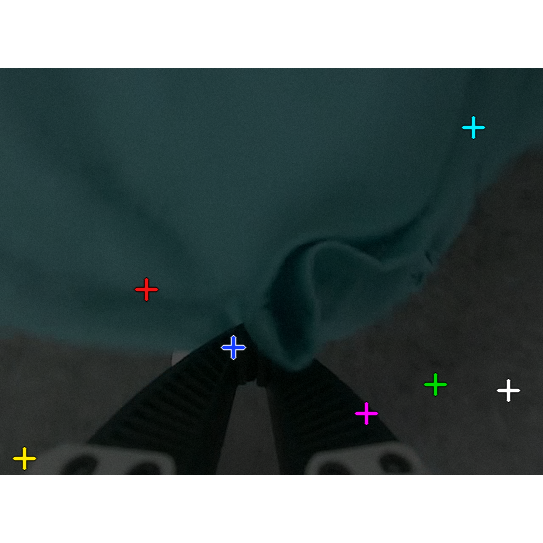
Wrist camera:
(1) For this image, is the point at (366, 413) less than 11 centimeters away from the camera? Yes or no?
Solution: Yes.
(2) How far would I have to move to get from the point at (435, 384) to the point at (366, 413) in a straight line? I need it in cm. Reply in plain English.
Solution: The vector from the point at (435, 384) to the point at (366, 413) has a length of 10.1 centimeters.
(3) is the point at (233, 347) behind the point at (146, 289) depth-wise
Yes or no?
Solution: No.
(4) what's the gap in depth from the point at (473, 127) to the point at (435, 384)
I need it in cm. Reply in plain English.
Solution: Subtracting the depth of the point at (473, 127) from that of the point at (435, 384) gives 5.1 centimeters.
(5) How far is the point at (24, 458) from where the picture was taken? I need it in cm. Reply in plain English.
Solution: From where the picture was taken, the point at (24, 458) is about 18.5 centimeters away.
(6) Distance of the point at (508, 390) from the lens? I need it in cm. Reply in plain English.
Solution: The depth of the point at (508, 390) is 17.7 centimeters.
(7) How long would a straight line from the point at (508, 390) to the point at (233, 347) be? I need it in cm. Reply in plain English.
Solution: The distance separating the point at (508, 390) and the point at (233, 347) is roughly 13.7 centimeters.
